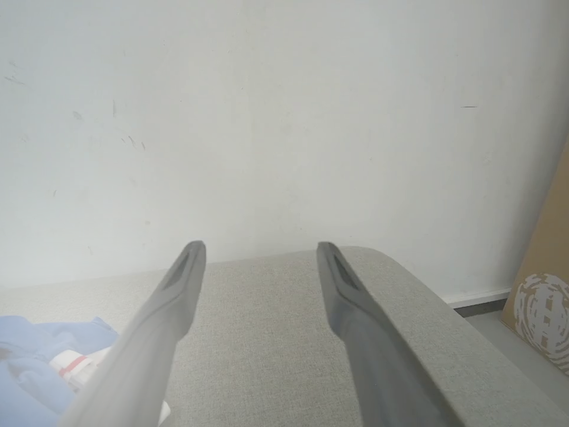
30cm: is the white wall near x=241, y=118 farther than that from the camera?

yes

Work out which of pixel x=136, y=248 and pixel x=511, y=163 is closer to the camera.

pixel x=136, y=248

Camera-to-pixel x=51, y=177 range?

49.7cm

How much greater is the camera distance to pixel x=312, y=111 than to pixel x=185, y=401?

29.0cm

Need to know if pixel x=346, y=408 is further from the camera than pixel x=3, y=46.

no

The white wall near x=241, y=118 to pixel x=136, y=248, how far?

33.7cm

